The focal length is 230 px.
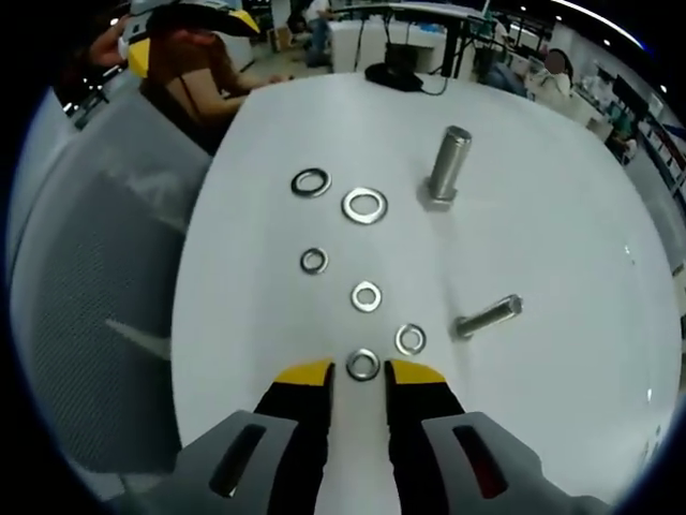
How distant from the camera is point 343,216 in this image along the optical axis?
0.563ft

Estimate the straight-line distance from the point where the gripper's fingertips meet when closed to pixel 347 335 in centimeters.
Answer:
2.0

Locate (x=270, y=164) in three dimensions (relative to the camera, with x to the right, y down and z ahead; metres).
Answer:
(-0.082, -0.099, 0.205)

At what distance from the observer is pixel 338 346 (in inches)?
5.10

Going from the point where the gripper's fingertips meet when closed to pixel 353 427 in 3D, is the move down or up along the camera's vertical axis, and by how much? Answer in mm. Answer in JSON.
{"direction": "down", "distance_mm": 34}

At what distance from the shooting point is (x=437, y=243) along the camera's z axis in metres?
0.16

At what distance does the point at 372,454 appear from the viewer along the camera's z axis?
0.320 ft

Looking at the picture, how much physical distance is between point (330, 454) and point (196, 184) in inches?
11.52

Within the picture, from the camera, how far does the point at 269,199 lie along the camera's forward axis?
0.18 meters

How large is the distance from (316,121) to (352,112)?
50 mm

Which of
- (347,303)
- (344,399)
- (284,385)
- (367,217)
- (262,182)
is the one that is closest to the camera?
(284,385)

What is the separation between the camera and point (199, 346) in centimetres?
12.8

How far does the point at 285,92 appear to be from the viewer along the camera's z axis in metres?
0.30

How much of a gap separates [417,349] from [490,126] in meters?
0.33

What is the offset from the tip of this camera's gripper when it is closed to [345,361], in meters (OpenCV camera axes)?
(-0.007, -0.004, 0.000)

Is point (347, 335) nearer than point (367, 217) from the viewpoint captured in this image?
Yes

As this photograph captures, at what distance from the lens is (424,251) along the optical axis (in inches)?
6.12

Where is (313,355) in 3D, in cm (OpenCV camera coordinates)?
(-2.3, 5.6, 12.7)

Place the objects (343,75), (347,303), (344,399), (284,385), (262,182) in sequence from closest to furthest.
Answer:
1. (284,385)
2. (344,399)
3. (347,303)
4. (262,182)
5. (343,75)

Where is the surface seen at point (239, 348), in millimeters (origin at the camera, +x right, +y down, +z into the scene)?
(-73, 56, 129)

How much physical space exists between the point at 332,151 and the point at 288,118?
0.11 meters

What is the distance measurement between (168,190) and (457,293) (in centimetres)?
29.5

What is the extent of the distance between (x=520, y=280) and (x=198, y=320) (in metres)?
0.25

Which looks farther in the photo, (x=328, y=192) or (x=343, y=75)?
(x=343, y=75)

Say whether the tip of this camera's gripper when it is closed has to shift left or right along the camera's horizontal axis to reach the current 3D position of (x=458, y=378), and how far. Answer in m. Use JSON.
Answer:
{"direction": "right", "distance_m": 0.062}

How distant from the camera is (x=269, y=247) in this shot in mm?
162

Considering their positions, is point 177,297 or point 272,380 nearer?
point 272,380
